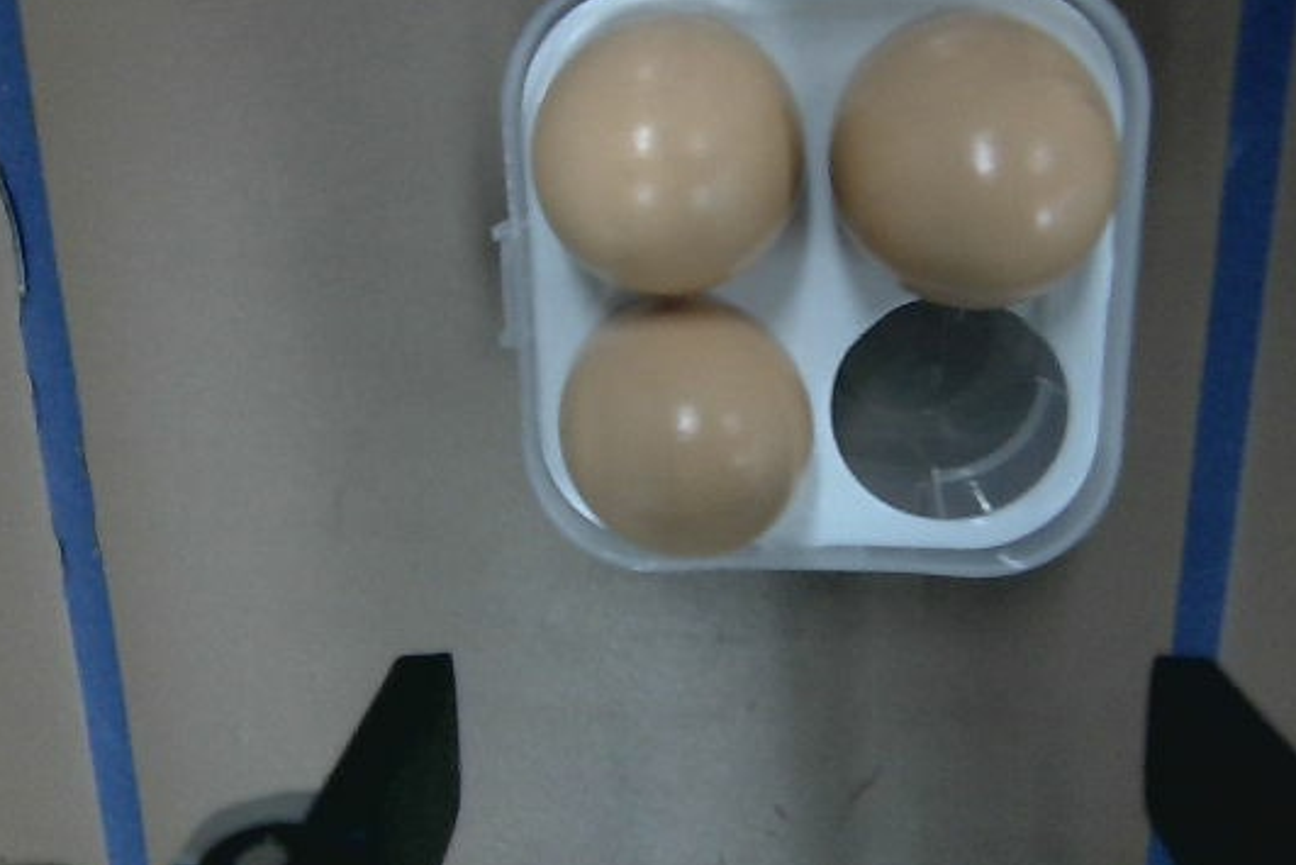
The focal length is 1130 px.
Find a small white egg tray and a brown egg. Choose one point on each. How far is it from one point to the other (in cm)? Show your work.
Small white egg tray: at (814, 291), depth ≈ 19.1 cm
Brown egg: at (978, 152), depth ≈ 15.6 cm
Offset across the image ≈ 2.6 cm
Depth offset = 19.1 - 15.6 = 3.5 cm
Straight-line distance = √(offset across the image² + depth offset²) = √(2.6² + 3.5²) = 4.4 cm
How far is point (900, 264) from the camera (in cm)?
16.6
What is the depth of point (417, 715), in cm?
12.7
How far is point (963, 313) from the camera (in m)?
0.20
